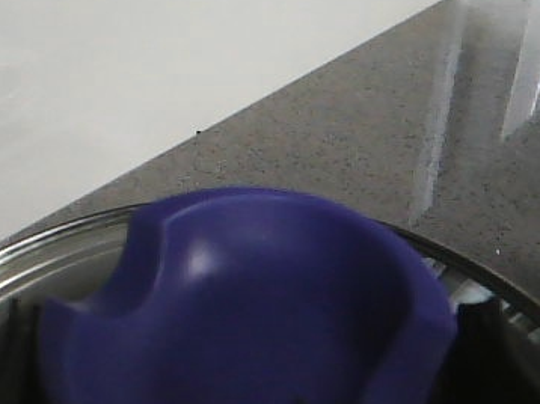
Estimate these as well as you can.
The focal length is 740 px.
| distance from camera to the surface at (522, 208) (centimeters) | 46.6 |
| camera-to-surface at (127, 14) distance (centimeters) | 41.2 |
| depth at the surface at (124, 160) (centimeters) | 46.6 |
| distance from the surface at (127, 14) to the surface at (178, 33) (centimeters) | 4.7 |
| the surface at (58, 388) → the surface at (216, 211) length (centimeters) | 4.3 |
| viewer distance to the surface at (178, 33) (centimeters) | 45.2 |
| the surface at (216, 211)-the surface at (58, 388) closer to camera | surface at (58, 388) |
